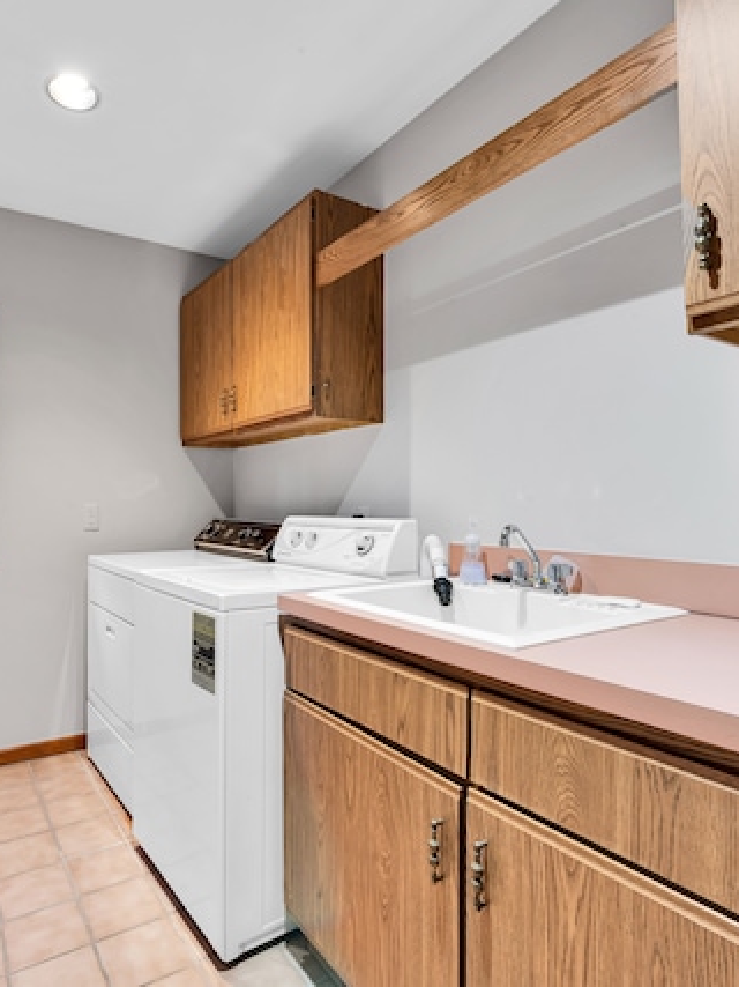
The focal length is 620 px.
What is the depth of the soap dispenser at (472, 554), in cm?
170.3
